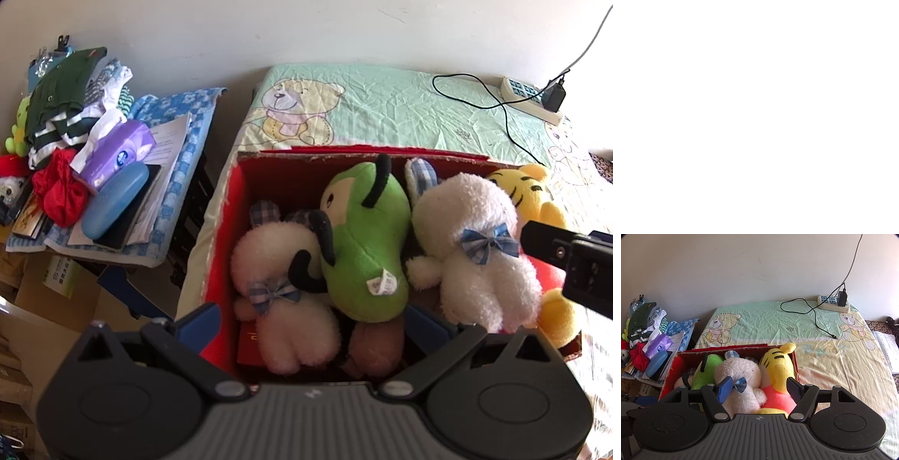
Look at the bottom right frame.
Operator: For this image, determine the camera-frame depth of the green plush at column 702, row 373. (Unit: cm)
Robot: Roughly 23.2cm.
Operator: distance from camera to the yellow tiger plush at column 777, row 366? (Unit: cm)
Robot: I'd say 19.5cm.
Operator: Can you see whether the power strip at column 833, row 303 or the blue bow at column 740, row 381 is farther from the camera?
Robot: the power strip
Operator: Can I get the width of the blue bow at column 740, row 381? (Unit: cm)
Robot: About 2.0cm, judging by the image.
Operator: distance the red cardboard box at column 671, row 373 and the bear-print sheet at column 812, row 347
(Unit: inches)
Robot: Approximately 16.8in.
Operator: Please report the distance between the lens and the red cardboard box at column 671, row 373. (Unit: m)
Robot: Approximately 0.261m.
